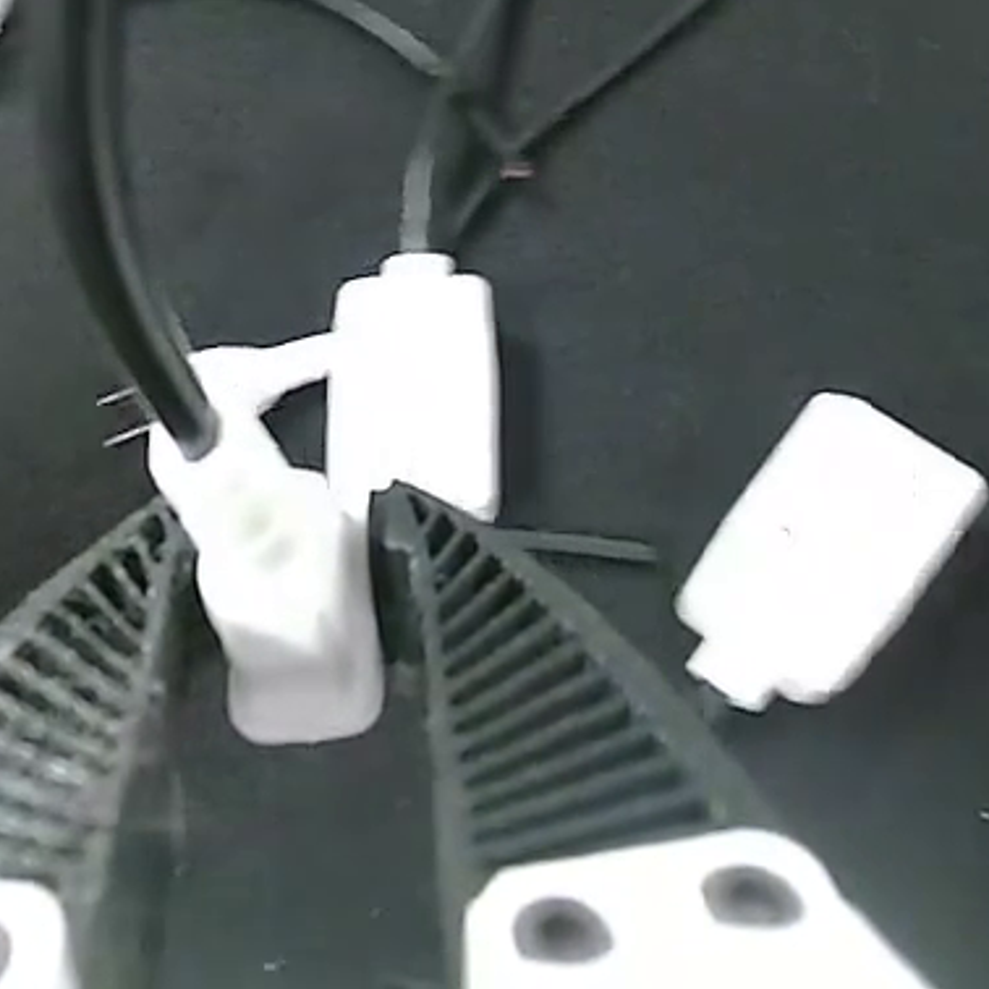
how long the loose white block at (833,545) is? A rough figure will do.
57 millimeters.

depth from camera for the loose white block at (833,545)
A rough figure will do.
205 millimeters.

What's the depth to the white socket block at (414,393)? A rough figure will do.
229 millimeters.

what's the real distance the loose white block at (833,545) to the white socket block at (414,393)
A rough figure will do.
79 millimeters.

